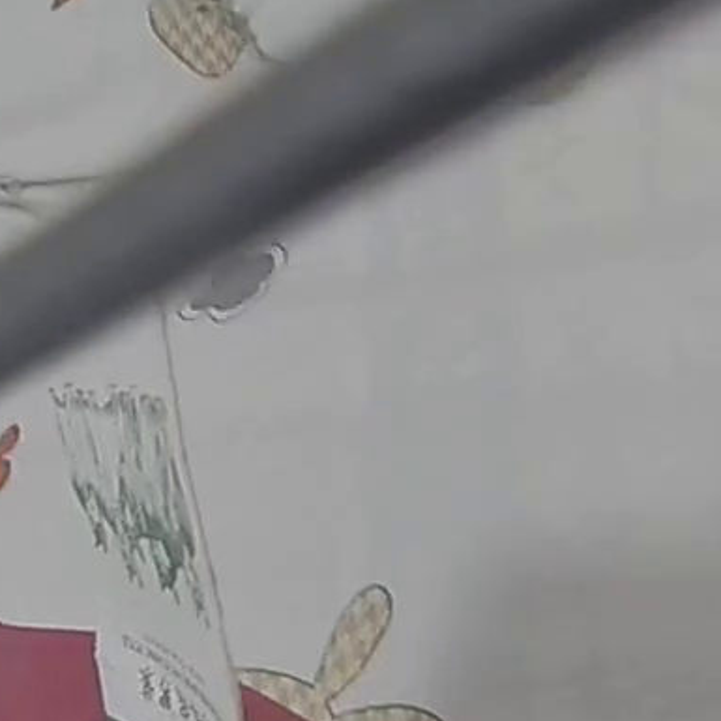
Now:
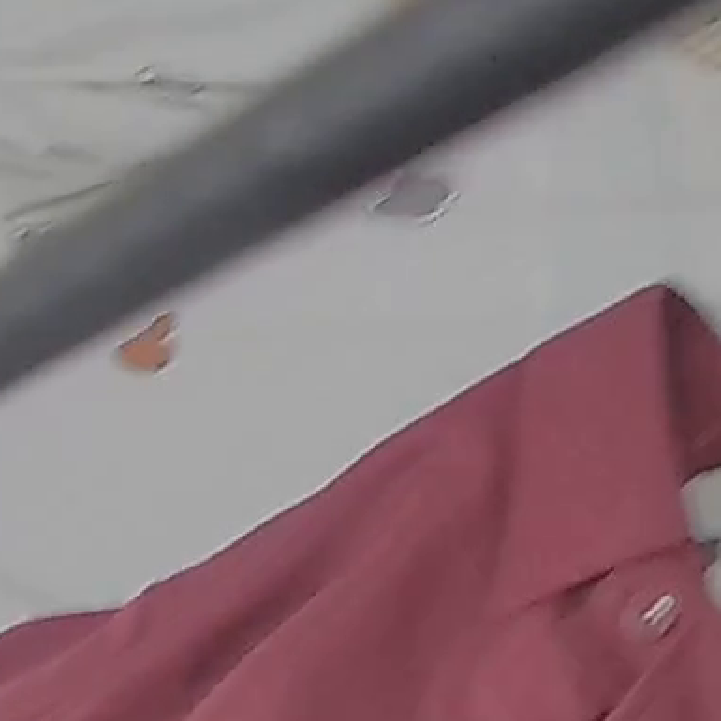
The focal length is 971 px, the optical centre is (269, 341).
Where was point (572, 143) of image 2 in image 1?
[390, 204]
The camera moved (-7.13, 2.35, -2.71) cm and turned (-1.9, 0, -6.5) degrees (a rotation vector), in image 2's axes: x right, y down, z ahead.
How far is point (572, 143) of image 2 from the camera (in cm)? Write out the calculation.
Same point in image 1: (390, 204)
Lens distortion: too large to triangulate
Depth ≈ 37.7 cm
